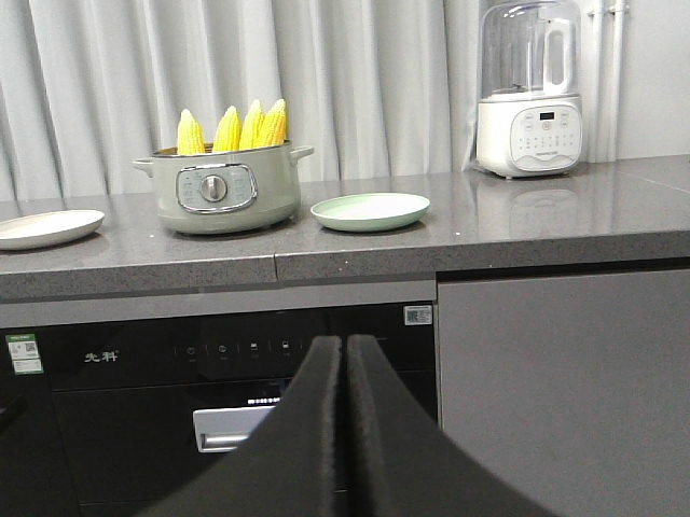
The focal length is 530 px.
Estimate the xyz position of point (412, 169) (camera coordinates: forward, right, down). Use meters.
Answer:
(1.356, 0.170, -0.189)

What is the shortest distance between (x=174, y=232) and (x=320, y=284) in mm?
308

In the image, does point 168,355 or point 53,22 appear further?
point 53,22

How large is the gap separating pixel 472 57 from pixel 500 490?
131.9 cm

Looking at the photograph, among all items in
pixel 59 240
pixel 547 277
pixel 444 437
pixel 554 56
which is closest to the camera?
pixel 444 437

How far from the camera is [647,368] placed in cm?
79.3

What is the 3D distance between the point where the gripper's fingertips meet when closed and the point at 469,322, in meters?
0.69

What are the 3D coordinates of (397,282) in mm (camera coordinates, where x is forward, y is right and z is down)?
(763, 74, 55)

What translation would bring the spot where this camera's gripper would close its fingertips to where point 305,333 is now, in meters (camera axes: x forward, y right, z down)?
(0.671, -0.058, 0.102)

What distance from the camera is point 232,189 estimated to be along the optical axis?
813 mm

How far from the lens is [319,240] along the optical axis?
0.80 m

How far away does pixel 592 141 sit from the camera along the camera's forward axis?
1.30 m

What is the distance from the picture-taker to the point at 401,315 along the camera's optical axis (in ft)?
2.56

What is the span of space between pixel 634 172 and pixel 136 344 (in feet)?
3.38

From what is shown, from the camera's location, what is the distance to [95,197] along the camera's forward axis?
4.454ft

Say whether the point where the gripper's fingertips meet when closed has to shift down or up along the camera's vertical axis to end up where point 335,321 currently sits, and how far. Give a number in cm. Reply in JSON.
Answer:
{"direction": "down", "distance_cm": 8.3}

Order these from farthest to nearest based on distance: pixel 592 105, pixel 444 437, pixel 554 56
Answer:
1. pixel 592 105
2. pixel 554 56
3. pixel 444 437

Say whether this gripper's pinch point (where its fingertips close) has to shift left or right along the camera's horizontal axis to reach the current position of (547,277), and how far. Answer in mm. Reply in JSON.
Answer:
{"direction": "right", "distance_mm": 282}

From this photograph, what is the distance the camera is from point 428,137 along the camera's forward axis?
1.32m

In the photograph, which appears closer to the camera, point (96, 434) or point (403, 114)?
point (96, 434)

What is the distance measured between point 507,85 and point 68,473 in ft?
3.74

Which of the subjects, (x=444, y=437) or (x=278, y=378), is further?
(x=278, y=378)

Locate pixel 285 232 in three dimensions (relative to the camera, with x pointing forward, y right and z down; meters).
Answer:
(0.863, -0.096, -0.020)

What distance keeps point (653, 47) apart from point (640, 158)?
0.841 ft

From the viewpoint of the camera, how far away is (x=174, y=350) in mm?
803

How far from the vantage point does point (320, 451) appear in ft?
0.24

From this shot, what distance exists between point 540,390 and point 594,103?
783mm
